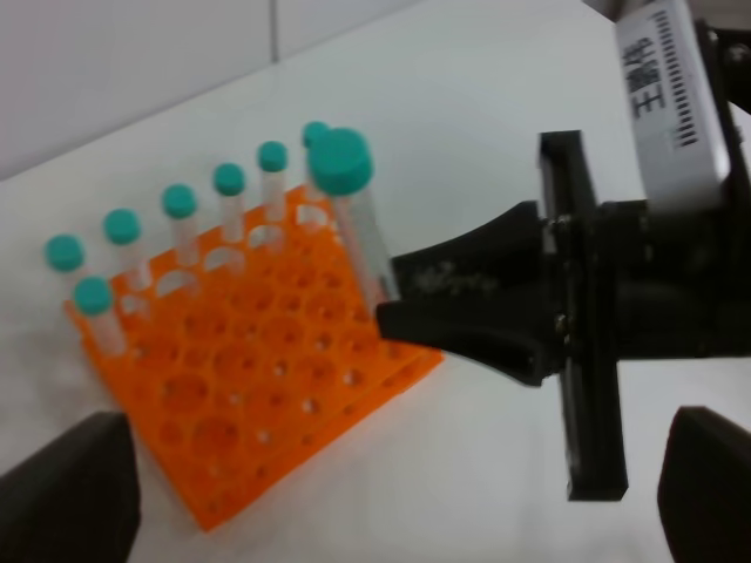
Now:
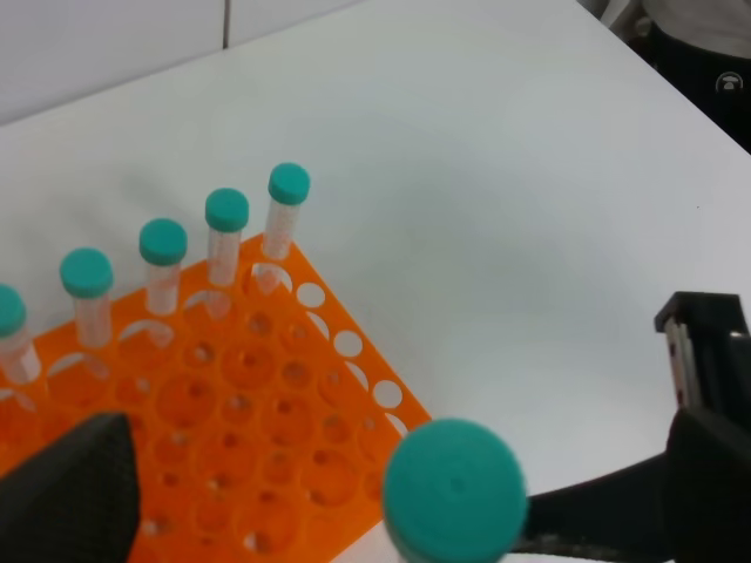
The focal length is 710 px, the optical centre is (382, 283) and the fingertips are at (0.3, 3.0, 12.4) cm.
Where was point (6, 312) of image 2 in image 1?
[125, 225]
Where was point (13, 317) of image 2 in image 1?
[130, 228]
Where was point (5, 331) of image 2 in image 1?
[125, 238]
